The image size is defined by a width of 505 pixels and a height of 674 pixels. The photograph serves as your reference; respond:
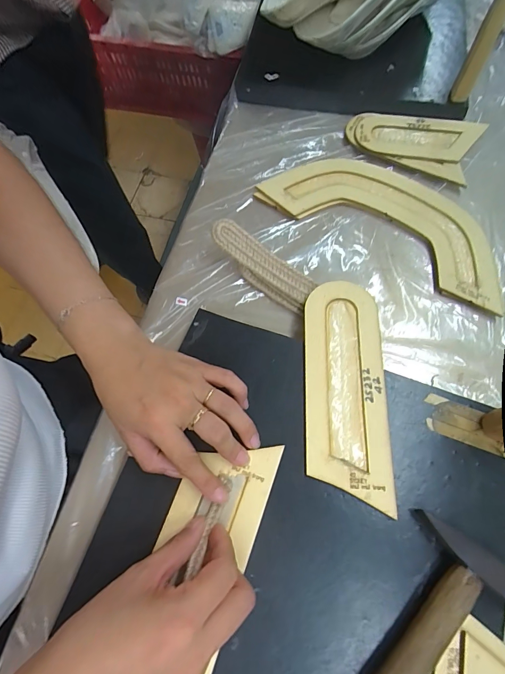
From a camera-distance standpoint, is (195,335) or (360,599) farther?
(195,335)

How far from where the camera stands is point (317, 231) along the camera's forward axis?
40.0cm

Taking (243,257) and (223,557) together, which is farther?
(243,257)

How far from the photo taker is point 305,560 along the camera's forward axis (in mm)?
265

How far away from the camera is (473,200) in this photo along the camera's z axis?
1.338ft

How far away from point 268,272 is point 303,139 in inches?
8.10

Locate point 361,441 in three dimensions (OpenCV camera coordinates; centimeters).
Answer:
(9.1, 8.8, 29.3)

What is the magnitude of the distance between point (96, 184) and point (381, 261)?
0.569 m

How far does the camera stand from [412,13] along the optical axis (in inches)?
18.05

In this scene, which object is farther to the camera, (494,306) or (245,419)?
(494,306)

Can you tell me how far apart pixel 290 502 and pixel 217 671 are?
11.9 centimetres

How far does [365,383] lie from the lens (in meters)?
0.309

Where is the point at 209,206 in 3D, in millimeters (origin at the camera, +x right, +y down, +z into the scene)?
(-50, -154, 418)

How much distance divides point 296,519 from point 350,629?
0.078 metres

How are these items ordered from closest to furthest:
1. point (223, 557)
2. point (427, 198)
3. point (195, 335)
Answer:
point (223, 557) < point (195, 335) < point (427, 198)

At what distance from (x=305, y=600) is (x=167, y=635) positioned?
0.111 m

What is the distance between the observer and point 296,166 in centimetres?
43.1

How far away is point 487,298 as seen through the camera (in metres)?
0.353

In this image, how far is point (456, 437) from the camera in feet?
0.958

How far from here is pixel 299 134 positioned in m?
0.449

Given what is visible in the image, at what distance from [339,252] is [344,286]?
0.201 ft

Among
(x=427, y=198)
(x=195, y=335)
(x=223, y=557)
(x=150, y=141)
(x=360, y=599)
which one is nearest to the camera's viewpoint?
(x=223, y=557)

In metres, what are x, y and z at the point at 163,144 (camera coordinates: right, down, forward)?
(-0.316, -0.686, 1.272)
